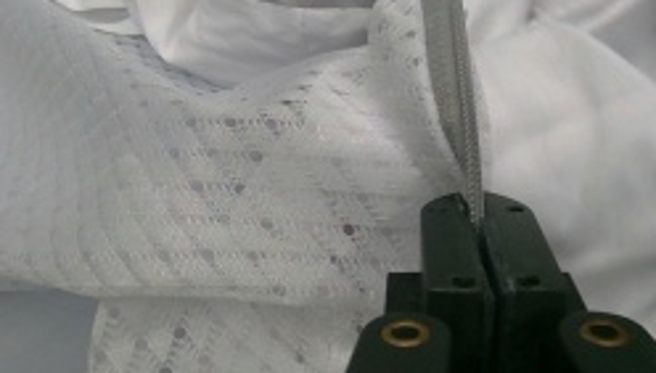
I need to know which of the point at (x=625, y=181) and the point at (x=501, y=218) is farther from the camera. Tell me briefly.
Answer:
the point at (x=625, y=181)
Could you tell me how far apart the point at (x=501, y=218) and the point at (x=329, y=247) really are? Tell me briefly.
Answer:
Approximately 3.6 cm.
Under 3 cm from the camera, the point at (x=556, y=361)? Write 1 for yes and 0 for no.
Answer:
0
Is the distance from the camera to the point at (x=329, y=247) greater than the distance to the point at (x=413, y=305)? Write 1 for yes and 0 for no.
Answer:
1
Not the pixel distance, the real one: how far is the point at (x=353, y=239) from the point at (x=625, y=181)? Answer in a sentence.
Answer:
It's about 5.7 cm.
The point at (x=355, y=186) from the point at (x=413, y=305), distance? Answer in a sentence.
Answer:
The distance is about 3.6 cm.
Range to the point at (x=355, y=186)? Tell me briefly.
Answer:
Close to 11.2 cm.
